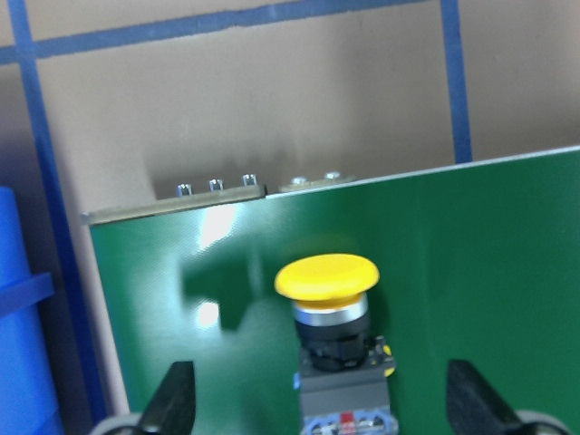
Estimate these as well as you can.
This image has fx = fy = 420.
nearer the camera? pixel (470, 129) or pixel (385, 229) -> pixel (385, 229)
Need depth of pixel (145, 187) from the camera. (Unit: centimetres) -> 24.6 centimeters
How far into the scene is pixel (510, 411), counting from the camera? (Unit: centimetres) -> 11.2 centimeters
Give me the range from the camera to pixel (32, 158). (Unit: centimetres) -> 24.5 centimeters
